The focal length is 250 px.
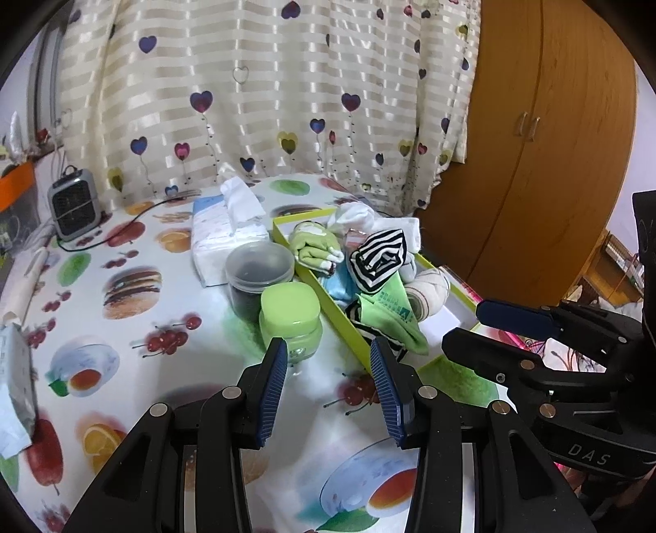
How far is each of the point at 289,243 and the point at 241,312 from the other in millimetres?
96

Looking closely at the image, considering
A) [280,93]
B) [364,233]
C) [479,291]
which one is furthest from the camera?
[479,291]

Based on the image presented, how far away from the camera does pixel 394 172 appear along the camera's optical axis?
3.039 ft

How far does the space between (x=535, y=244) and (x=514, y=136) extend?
0.40 metres

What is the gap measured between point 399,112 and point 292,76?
42.6 cm

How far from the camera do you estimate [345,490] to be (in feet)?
0.47

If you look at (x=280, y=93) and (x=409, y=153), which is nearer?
(x=280, y=93)

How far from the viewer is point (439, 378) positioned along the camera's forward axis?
8.95 inches

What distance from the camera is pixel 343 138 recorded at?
2.464 feet

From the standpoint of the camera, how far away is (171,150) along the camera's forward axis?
1.614 ft

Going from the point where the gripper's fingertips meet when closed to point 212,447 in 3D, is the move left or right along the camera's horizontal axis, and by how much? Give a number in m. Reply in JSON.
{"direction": "left", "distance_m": 0.031}

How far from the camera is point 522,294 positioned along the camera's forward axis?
770mm

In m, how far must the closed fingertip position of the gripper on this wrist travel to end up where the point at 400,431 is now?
0.07

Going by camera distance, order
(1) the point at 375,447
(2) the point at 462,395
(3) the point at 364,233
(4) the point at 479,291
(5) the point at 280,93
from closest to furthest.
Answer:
(1) the point at 375,447 → (2) the point at 462,395 → (3) the point at 364,233 → (5) the point at 280,93 → (4) the point at 479,291

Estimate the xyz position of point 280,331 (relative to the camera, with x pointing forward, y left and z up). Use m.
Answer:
(0.193, 0.037, -0.041)

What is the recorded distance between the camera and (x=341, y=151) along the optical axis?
77.9cm

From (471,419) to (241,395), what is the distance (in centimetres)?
7.8

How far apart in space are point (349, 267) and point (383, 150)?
75.0 cm

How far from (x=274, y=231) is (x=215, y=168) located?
0.44 metres

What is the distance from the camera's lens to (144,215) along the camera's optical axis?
0.40 m

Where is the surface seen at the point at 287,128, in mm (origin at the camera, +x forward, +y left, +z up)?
(641, 116, 438)

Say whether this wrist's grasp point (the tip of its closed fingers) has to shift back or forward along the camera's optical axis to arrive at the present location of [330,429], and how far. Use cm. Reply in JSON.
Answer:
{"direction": "forward", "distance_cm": 5.3}

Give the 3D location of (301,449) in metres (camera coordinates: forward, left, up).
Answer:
(0.166, 0.021, -0.135)

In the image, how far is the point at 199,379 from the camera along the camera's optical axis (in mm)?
198

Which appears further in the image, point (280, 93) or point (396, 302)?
point (280, 93)

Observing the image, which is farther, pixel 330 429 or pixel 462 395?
pixel 462 395

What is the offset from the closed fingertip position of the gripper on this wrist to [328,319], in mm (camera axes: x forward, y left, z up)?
(142, -2, -10)
